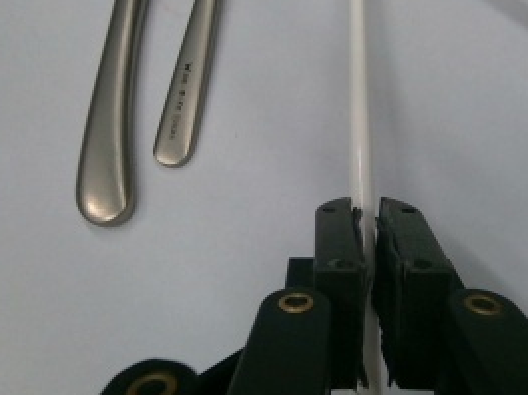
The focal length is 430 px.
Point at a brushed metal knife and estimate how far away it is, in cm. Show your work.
Pixel: (188, 92)
Edges: (178, 59), (209, 67)
Apparent size = sqrt((209 - 178)^2 + (67 - 59)^2) = 32 px
Actual size ≈ 1.2 cm
Distance from the camera = focal length * actual size / apparent size = 430 * 1.2 / 32 = 16.1 cm
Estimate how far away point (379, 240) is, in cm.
9.3
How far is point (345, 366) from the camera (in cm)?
7.4
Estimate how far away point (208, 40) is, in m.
0.160
